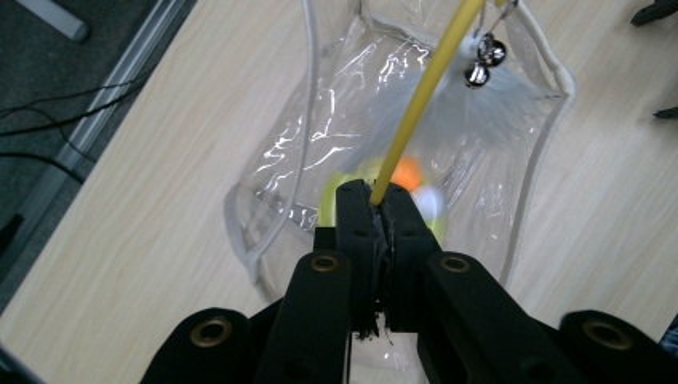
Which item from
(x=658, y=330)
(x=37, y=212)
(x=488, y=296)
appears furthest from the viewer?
(x=37, y=212)

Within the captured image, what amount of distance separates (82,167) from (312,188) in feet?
3.651

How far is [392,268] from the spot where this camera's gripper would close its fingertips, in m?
0.030

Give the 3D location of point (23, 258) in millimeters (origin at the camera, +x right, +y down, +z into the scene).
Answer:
(-1046, 219, 1141)

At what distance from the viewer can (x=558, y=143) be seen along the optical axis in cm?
35.7

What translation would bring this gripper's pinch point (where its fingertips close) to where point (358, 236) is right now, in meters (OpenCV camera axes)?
(-0.004, 0.004, -0.024)

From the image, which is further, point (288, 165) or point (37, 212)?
point (37, 212)

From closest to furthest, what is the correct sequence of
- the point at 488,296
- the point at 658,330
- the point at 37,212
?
the point at 488,296 < the point at 658,330 < the point at 37,212

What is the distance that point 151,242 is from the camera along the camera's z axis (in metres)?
0.401

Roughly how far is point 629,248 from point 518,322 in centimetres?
38.5

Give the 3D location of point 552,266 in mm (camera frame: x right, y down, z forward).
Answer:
(214, 74, 346)

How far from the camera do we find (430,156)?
1.194ft

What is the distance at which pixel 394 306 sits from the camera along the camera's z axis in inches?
3.35

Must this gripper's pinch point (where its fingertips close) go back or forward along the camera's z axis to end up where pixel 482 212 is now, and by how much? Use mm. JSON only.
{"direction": "forward", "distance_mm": 242}

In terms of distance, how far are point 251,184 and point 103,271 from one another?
20.8 centimetres

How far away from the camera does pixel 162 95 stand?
411mm

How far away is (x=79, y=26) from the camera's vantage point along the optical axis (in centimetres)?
113.4

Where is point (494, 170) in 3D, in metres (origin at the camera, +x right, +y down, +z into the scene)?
(0.161, -0.023, 0.358)

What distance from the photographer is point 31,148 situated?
1.166 metres

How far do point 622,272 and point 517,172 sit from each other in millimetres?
140

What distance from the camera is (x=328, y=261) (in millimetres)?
77

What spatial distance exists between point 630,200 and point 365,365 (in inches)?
12.43

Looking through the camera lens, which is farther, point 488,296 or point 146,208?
point 146,208

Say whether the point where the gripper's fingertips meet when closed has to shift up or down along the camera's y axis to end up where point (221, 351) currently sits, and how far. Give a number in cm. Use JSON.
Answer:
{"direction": "down", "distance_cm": 1.7}

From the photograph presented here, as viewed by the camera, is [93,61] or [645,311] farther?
[93,61]

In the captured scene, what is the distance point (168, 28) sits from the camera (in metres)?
1.116

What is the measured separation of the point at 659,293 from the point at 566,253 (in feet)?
0.294
